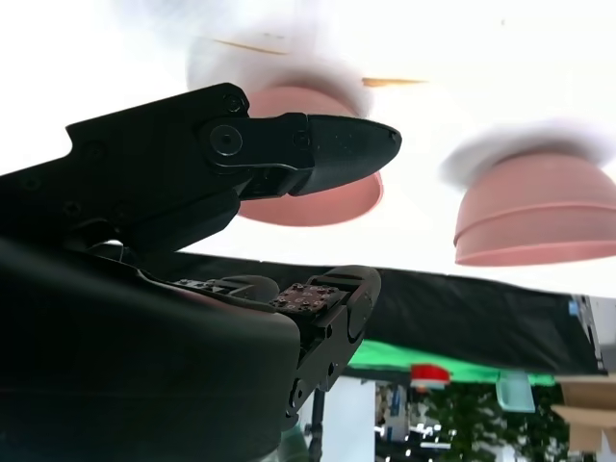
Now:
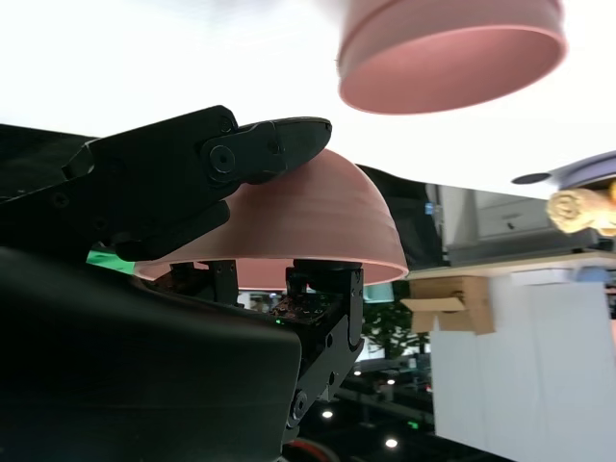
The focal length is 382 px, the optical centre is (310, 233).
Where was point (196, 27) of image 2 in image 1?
hidden
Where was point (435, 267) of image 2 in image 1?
[588, 374]
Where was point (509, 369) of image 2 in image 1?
out of view
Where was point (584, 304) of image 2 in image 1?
out of view
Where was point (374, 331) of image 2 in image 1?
[521, 440]
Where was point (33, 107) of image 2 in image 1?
[236, 245]
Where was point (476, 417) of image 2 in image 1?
out of view
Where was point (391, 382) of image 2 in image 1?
out of view
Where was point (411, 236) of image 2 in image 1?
[552, 338]
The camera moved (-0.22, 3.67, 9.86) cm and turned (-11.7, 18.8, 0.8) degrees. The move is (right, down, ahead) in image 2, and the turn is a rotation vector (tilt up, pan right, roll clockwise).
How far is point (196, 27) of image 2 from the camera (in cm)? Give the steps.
Same point in image 1: hidden, so can't triangulate
Depth ≈ 26.4 cm
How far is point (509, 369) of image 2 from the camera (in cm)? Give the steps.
Same point in image 1: out of view, so can't triangulate
Depth ≈ 198.5 cm
